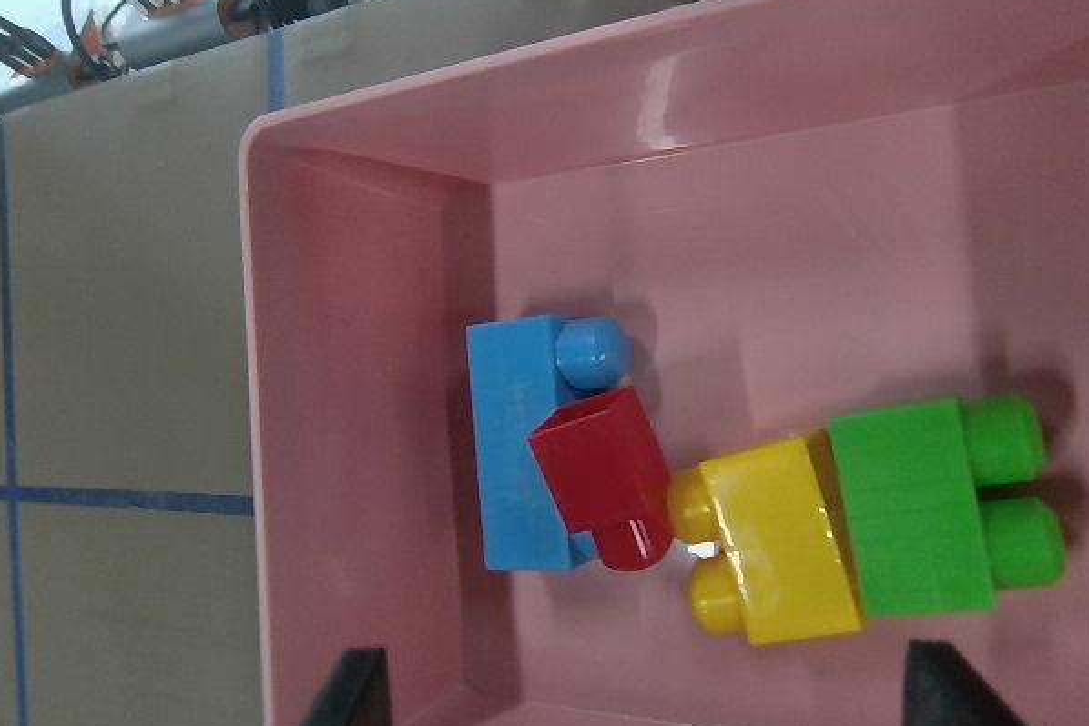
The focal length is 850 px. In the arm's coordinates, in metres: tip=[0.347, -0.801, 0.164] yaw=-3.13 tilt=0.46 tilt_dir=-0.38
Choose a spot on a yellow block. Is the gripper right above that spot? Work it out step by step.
Yellow block: pixel (780, 584)
Going straight down, the gripper lands at: (779, 554)
Gap right in the picture: about -0.001 m
Gap up in the picture: about -0.009 m
Picture right, in the arm's axes = (cos(yaw), sin(yaw)) = (cos(-3.13), sin(-3.13)) = (-1.000, -0.012)
Picture up, in the arm's axes = (-sin(yaw), cos(yaw)) = (0.012, -1.000)
Move = gap right * picture right + gap up * picture up = -0.001 * (-1.000, -0.012) + (-0.009) * (0.012, -1.000) = (0.001, 0.009) m
New position = tip + move = (0.347, -0.801) + (0.001, 0.009) = (0.348, -0.792) m
Length of the move = sqrt(0.001^2 + 0.009^2) = 0.009 m
Lined up (within 0.02 m)? 0.009 < 0.02, so yes
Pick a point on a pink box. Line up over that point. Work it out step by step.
Pink box: pixel (853, 186)
Going straight down, the gripper lands at: (779, 554)
Gap right in the picture: about 0.024 m
Gap up in the picture: about 0.124 m
Picture right, in the arm's axes = (cos(yaw), sin(yaw)) = (cos(-3.13), sin(-3.13)) = (-1.000, -0.012)
Picture up, in the arm's axes = (-sin(yaw), cos(yaw)) = (0.012, -1.000)
Move = gap right * picture right + gap up * picture up = 0.024 * (-1.000, -0.012) + 0.124 * (0.012, -1.000) = (-0.023, -0.124) m
New position = tip + move = (0.347, -0.801) + (-0.023, -0.124) = (0.324, -0.925) m
Length of the move = sqrt((-0.023)^2 + (-0.124)^2) = 0.126 m
Already lined up (within 0.02 m)? 0.126 >= 0.02, so no
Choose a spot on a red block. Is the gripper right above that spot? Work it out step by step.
Red block: pixel (598, 450)
Going straight down, the gripper lands at: (779, 554)
Gap right in the picture: about -0.056 m
Gap up in the picture: about 0.035 m
Picture right, in the arm's axes = (cos(yaw), sin(yaw)) = (cos(-3.13), sin(-3.13)) = (-1.000, -0.012)
Picture up, in the arm's axes = (-sin(yaw), cos(yaw)) = (0.012, -1.000)
Move = gap right * picture right + gap up * picture up = -0.056 * (-1.000, -0.012) + 0.035 * (0.012, -1.000) = (0.056, -0.034) m
New position = tip + move = (0.347, -0.801) + (0.056, -0.034) = (0.403, -0.835) m
Length of the move = sqrt(0.056^2 + (-0.034)^2) = 0.066 m
Lined up (within 0.02 m)? 0.066 >= 0.02, so no
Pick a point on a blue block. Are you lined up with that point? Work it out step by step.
Blue block: pixel (529, 363)
Going straight down, the gripper lands at: (779, 554)
Gap right in the picture: about -0.090 m
Gap up in the picture: about 0.067 m
Picture right, in the arm's axes = (cos(yaw), sin(yaw)) = (cos(-3.13), sin(-3.13)) = (-1.000, -0.012)
Picture up, in the arm's axes = (-sin(yaw), cos(yaw)) = (0.012, -1.000)
Move = gap right * picture right + gap up * picture up = -0.090 * (-1.000, -0.012) + 0.067 * (0.012, -1.000) = (0.091, -0.066) m
New position = tip + move = (0.347, -0.801) + (0.091, -0.066) = (0.438, -0.867) m
Length of the move = sqrt(0.091^2 + (-0.066)^2) = 0.112 m
Lined up (within 0.02 m)? 0.112 >= 0.02, so no
